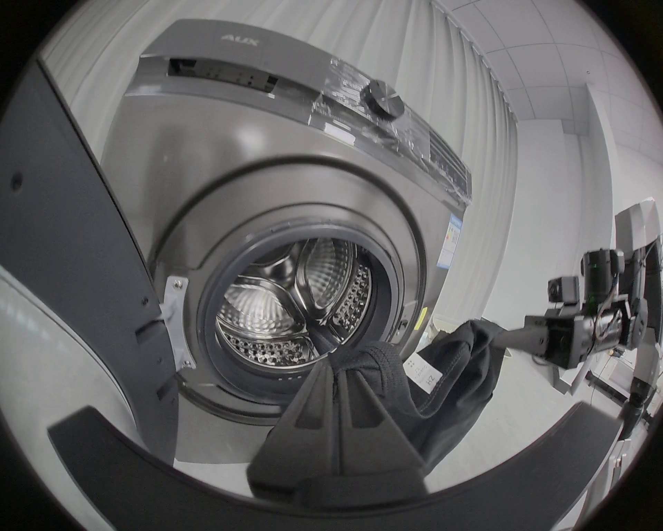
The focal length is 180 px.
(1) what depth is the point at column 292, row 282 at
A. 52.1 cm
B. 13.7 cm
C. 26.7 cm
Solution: A.
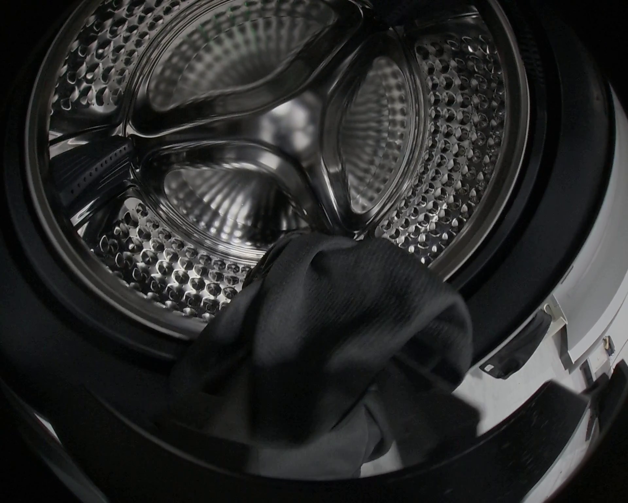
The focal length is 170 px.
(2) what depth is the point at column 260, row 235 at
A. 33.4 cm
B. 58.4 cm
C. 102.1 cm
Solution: A.
